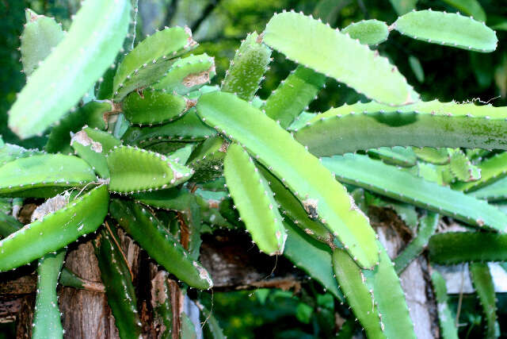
<question>How far is the spot at pixel (x=123, y=95) located from the flat cactus segment @ (x=292, y=170)? Give it in cm.</question>
<answer>22.1 centimetres</answer>
<question>what depth is the flat cactus segment @ (x=292, y=170) at
Give it in cm.</question>
<answer>76.0 centimetres</answer>
<question>Judging from the image, how far is the spot at pixel (x=59, y=236) from the spot at pixel (x=161, y=167)? Give it in cm.</question>
<answer>13.6 centimetres</answer>
<question>What distance is the spot at pixel (x=161, y=167) from the camera at? Give it in cm.</question>
<answer>75.3 centimetres</answer>
